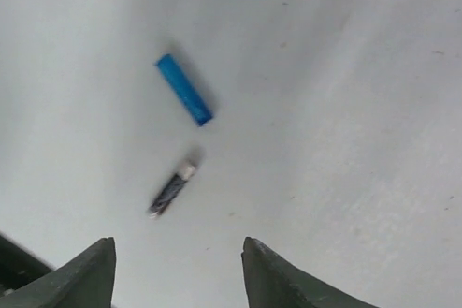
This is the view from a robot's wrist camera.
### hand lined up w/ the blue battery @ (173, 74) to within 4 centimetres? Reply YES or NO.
YES.

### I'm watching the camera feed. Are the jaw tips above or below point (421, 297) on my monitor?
Above.

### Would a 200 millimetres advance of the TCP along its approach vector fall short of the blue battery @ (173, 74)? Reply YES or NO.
NO.

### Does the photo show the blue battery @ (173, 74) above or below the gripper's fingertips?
Above.

